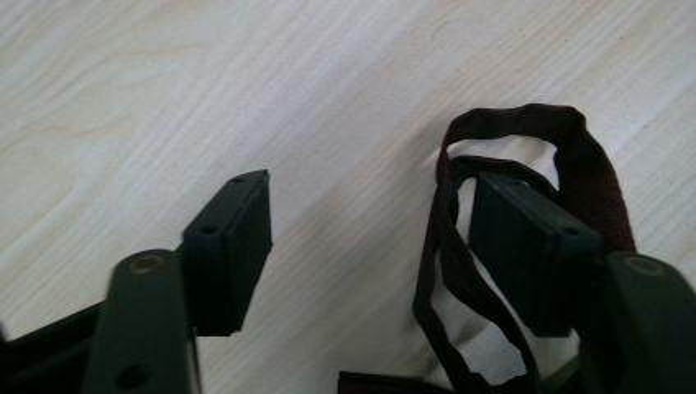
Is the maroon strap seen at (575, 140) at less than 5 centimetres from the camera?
no
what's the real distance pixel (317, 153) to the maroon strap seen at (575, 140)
around 8.6 centimetres
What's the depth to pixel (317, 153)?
around 12.6 centimetres
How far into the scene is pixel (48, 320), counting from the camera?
around 12.7 centimetres
